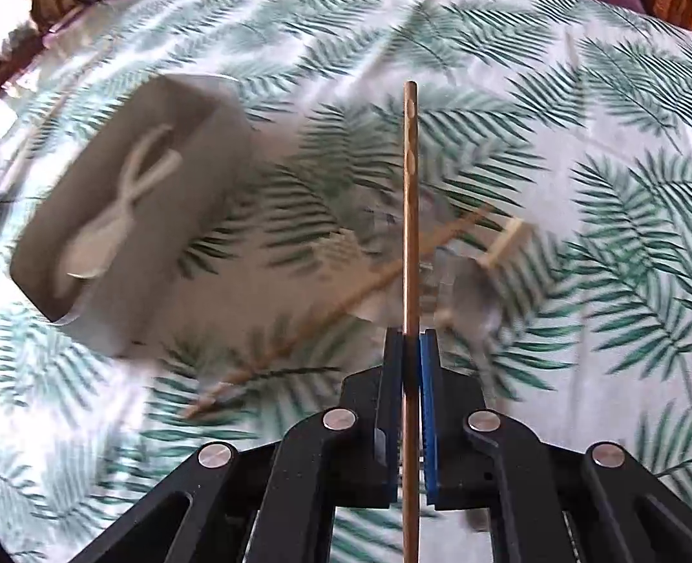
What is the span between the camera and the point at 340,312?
21.8 centimetres

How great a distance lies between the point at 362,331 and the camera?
0.694 ft

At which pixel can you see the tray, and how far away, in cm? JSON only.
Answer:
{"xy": [146, 239], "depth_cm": 21.8}

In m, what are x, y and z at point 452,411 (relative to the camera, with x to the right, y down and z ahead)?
(0.023, 0.030, 0.084)

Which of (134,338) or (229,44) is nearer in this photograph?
(134,338)

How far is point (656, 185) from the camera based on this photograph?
0.219m

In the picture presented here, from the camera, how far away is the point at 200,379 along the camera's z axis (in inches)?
8.39

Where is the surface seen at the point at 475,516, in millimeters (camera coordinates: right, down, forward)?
(56, 113, 158)

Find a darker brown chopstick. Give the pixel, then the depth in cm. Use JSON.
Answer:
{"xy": [410, 209], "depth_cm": 14.6}

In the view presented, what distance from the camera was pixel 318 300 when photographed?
0.224 meters

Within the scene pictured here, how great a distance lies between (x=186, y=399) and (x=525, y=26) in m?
0.461

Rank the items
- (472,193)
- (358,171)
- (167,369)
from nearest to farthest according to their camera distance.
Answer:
(167,369)
(472,193)
(358,171)

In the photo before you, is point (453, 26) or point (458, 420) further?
point (453, 26)

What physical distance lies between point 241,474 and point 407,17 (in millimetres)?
445

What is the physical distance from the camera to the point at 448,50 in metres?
0.322

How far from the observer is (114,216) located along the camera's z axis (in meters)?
0.265

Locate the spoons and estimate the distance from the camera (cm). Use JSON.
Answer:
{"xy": [116, 215], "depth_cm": 26.5}

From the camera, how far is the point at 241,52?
0.375m

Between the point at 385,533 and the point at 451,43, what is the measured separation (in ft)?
1.300

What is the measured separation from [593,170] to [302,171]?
0.686ft
